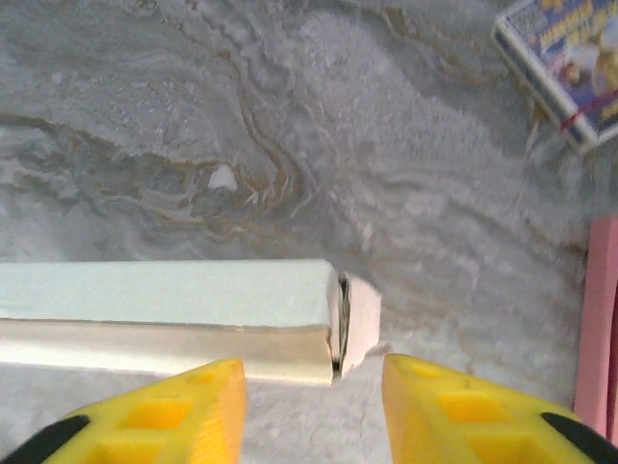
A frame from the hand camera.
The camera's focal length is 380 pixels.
1. Does this frame include the printed card box? (Y/N)
Y
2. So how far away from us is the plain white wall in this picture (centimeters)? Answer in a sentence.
I don't see a plain white wall.
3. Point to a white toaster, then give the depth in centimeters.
There isn't a white toaster in this view.
